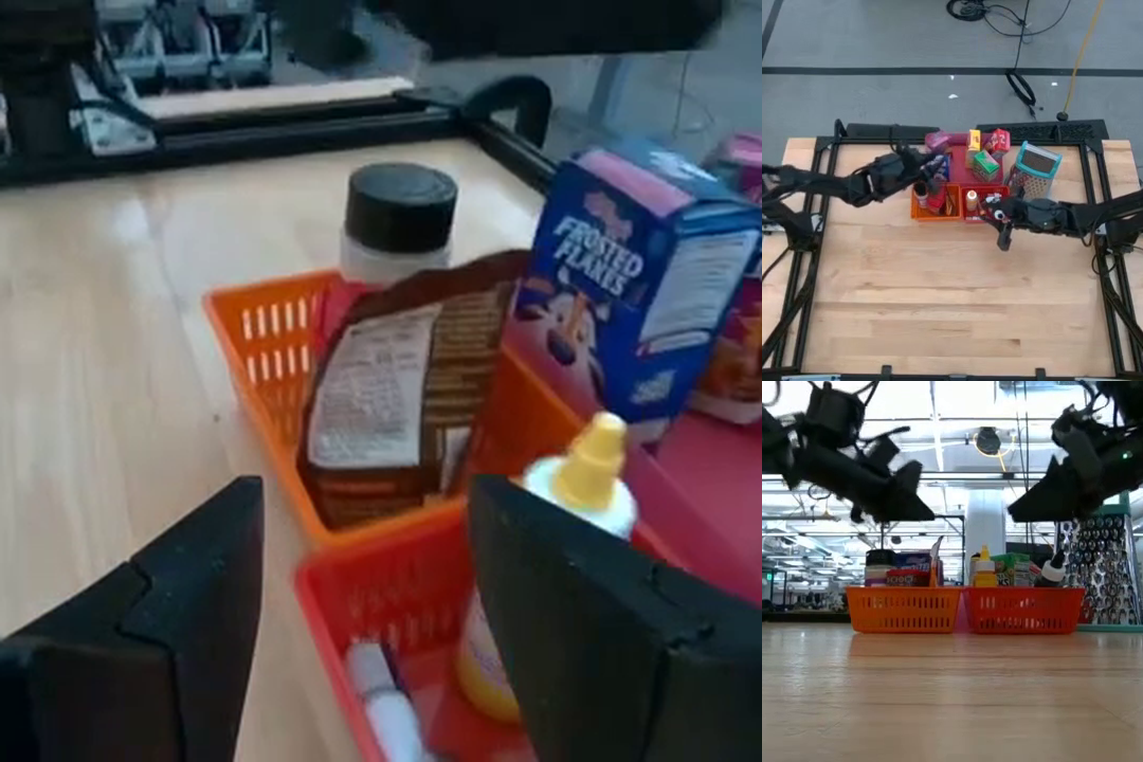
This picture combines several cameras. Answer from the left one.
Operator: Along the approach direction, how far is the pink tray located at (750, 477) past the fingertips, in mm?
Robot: Still 176 millimeters.
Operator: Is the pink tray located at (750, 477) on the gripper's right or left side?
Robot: From what I can see, right.
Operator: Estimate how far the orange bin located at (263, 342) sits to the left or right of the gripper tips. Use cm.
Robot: Approximately 2.7 centimeters left.
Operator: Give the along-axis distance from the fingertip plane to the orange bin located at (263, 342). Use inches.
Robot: That'd be 8.9 inches.
